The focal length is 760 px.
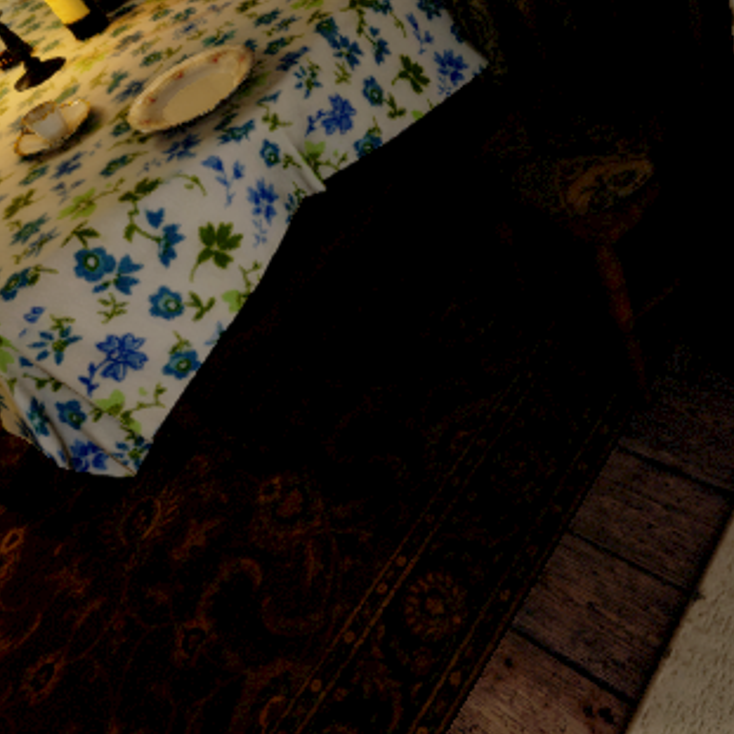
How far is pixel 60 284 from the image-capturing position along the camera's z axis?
4.99 feet

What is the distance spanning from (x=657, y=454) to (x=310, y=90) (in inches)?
43.5

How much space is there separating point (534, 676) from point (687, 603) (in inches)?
13.2

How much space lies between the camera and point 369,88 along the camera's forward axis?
1.71m

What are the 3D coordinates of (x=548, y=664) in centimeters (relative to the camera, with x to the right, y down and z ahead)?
(37, 58, 152)

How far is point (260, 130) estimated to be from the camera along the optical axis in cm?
155

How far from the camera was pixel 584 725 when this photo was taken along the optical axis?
1427mm

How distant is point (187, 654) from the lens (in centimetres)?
194

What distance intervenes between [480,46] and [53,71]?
1170 millimetres

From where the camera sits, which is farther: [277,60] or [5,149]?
[5,149]

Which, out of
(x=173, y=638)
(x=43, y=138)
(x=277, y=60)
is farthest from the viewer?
(x=173, y=638)

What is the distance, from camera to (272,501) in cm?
209

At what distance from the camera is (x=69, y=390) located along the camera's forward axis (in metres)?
1.58

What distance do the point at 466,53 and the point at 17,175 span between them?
1.08 m

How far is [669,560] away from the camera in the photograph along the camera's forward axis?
1.51 m

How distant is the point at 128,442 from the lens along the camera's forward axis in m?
1.65

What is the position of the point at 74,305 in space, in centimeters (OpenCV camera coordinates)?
(-53, -13, 153)

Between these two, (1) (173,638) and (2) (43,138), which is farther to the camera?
(1) (173,638)

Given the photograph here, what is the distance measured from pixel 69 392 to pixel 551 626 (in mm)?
1052

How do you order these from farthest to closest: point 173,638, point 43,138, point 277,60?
point 173,638 → point 43,138 → point 277,60

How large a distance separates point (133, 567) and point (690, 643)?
144 centimetres

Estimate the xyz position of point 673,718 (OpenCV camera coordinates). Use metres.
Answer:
(0.55, 0.62, 1.33)
